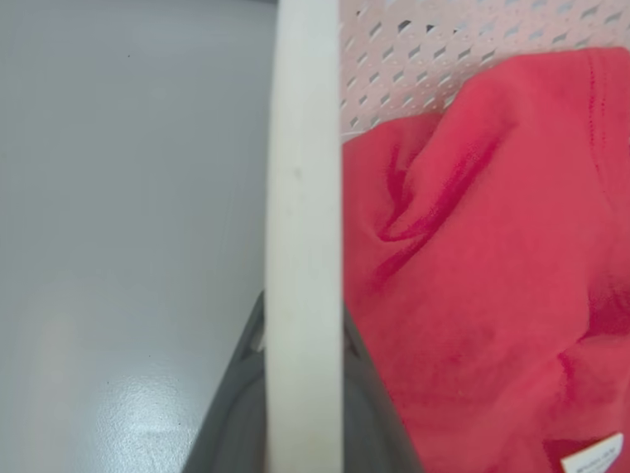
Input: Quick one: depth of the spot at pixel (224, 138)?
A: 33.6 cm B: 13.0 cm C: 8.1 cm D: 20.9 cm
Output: D: 20.9 cm
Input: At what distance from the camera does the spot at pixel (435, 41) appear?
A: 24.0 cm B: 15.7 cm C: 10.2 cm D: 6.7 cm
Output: B: 15.7 cm
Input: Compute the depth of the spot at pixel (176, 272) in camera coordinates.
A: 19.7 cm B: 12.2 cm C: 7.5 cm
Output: A: 19.7 cm
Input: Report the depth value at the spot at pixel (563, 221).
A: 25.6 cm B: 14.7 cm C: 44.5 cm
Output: B: 14.7 cm
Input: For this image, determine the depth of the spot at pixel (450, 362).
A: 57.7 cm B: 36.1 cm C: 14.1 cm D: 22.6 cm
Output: C: 14.1 cm
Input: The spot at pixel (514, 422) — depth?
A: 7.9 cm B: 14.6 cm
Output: B: 14.6 cm
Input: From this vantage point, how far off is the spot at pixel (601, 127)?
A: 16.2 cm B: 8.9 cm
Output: A: 16.2 cm
